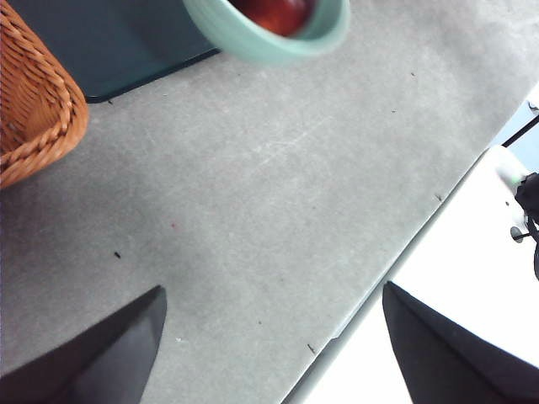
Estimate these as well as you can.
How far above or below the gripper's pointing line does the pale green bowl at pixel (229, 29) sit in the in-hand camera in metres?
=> 0.086 metres up.
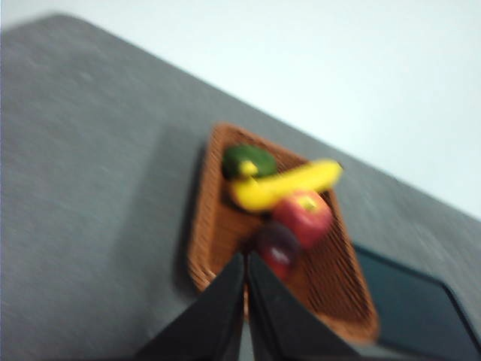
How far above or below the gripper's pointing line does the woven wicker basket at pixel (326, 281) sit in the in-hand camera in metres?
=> 0.171 metres down.
